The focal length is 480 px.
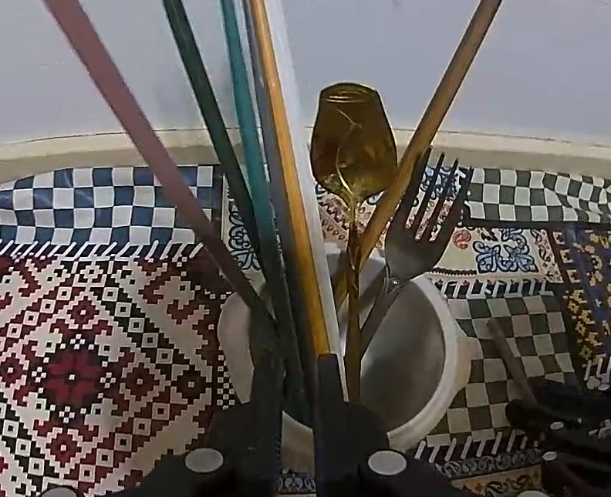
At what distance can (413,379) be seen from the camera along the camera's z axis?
0.639 ft

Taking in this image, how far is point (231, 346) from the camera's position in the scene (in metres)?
0.173

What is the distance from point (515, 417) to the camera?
247 millimetres

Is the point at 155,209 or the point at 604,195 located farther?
the point at 604,195

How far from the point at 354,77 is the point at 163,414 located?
0.232 meters

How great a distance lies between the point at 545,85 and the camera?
29.8 cm

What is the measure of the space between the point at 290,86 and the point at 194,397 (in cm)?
17.2

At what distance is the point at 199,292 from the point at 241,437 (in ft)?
0.668

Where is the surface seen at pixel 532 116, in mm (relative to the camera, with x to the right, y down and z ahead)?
(174, -101, 323)

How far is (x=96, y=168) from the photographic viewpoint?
0.983 feet

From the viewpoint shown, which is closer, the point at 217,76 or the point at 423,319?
the point at 423,319

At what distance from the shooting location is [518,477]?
0.767ft

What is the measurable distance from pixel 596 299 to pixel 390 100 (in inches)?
8.40

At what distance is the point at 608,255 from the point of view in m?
0.337

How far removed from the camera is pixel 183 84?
276mm

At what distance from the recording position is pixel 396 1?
0.242 meters

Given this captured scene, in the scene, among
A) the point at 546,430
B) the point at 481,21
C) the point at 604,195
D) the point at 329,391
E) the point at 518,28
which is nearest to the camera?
the point at 329,391

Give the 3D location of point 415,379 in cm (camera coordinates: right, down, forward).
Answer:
(4.7, 5.5, 19.2)

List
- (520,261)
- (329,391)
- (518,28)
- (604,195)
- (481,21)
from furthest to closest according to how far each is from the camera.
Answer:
(604,195) > (520,261) > (518,28) > (481,21) > (329,391)

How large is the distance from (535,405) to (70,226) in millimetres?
316

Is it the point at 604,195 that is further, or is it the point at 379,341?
the point at 604,195

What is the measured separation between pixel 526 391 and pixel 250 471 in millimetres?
242

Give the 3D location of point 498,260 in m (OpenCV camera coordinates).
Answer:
(0.138, 0.008, 0.320)
